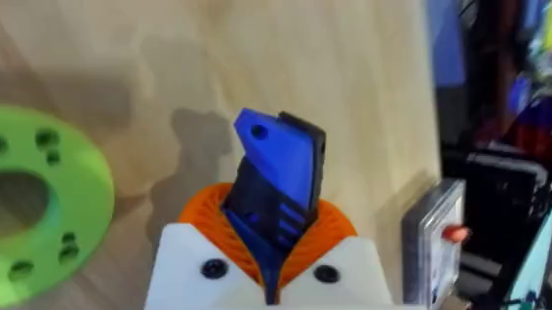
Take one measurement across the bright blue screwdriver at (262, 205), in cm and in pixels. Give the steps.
Actual size ≈ 4.5 cm
Endpoints: (224, 200), (316, 214)
Size in the image = sqrt((316 - 224)^2 + (214 - 200)^2) = 93 px
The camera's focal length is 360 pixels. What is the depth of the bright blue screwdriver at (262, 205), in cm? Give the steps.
Depth = focal length * actual size / size in the image = 360 * 4.5 / 93 = 17.4 cm
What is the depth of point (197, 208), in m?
0.169
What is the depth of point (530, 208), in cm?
173.9
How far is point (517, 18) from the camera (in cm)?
100.1
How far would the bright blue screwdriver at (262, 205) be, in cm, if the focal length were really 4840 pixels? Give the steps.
Depth = focal length * actual size / size in the image = 4840 * 4.5 / 93 = 234.2 cm
